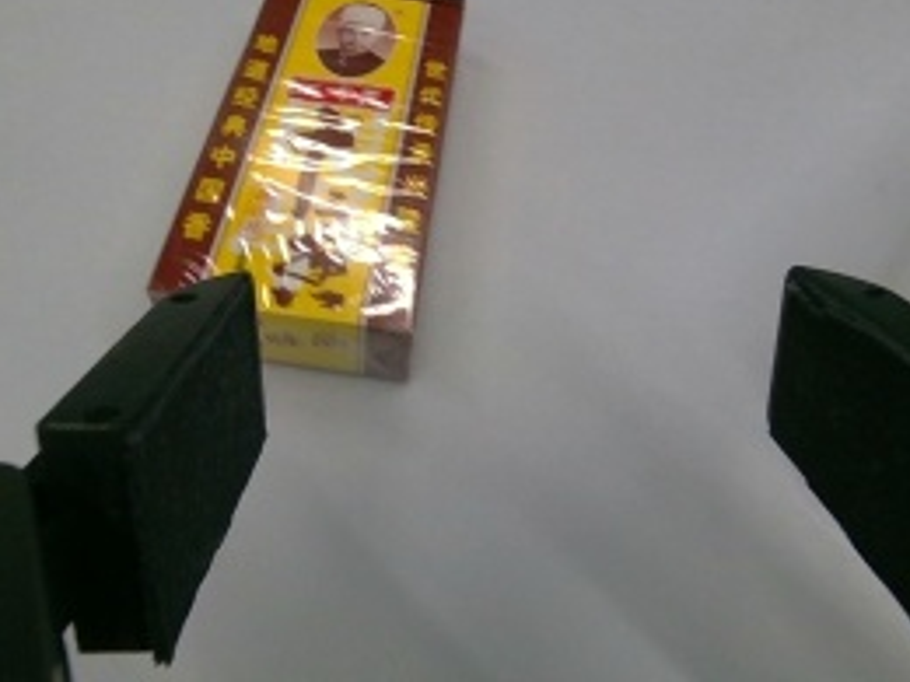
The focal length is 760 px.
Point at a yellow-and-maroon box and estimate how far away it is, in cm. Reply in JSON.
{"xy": [309, 201], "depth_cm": 18.2}
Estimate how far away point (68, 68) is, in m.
0.232
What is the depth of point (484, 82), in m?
0.248
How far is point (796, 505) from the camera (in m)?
0.178
